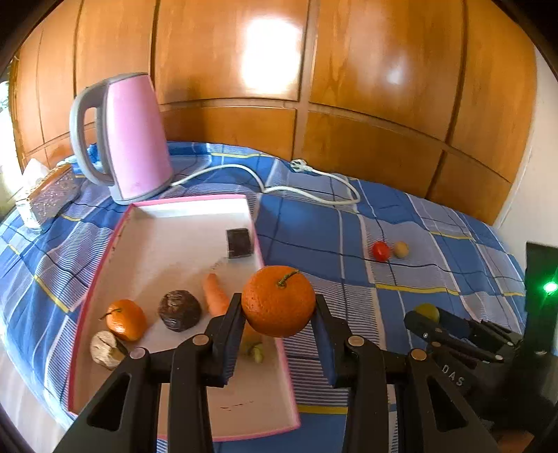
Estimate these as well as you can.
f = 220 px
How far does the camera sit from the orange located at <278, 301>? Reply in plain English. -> 9.6 cm.
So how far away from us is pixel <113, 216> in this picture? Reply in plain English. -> I'd estimate 29.8 cm.
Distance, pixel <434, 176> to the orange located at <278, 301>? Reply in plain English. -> About 57.8 cm apart.
